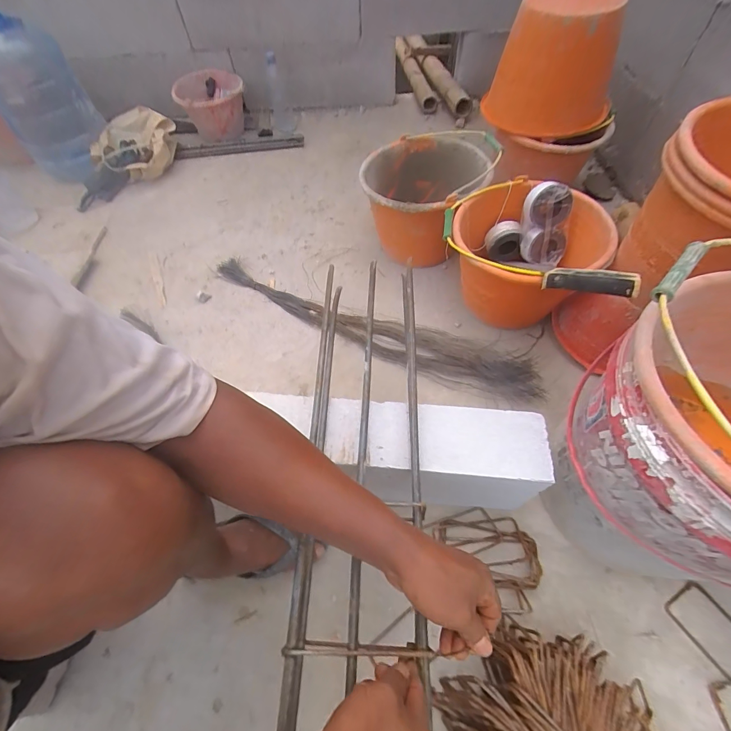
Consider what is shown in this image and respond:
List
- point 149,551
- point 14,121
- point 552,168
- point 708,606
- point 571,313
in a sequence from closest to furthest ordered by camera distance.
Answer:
point 149,551
point 708,606
point 571,313
point 552,168
point 14,121

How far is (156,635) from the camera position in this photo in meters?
0.602

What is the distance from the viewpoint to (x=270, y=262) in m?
1.095

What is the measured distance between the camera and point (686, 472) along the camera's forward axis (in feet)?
1.041

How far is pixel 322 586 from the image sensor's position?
60.7 cm

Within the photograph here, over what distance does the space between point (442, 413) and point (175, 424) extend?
0.375m

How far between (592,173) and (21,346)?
1.534m

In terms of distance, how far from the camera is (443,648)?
342 mm

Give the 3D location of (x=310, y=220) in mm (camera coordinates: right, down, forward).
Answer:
(-187, -490, 1207)

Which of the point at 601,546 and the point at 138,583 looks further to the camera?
the point at 601,546

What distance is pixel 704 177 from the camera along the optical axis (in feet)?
1.538

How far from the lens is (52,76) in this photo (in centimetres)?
132.7

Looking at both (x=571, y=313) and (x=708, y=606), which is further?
(x=571, y=313)

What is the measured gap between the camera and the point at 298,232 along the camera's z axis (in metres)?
1.150

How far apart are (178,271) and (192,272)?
62 mm

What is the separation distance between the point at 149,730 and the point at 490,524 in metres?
0.613

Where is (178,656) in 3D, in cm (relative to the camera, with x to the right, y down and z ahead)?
(-30.6, 47.6, 58.4)

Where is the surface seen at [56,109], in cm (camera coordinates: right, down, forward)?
(-117.3, -97.4, 135.9)

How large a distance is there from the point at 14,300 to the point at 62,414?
0.217 ft

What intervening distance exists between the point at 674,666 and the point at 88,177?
2093 millimetres

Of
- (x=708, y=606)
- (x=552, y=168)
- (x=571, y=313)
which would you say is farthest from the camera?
(x=552, y=168)

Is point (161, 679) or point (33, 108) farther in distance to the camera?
point (33, 108)

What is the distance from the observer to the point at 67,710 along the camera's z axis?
0.556 m
